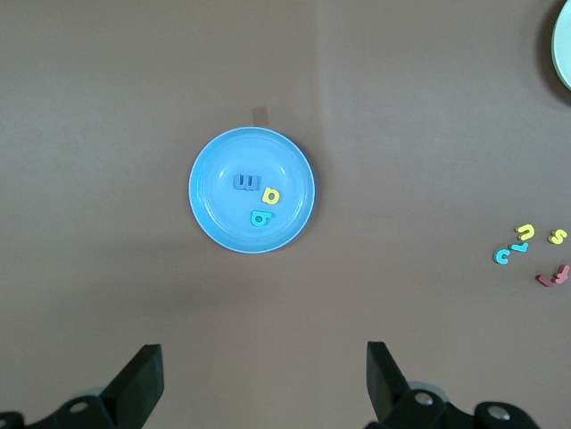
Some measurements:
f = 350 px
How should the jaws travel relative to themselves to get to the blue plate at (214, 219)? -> Left: 11.0 cm, then up: 2.6 cm, then forward: 40.0 cm.
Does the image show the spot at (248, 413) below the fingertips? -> Yes.
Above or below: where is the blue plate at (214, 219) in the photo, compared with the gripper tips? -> Above.
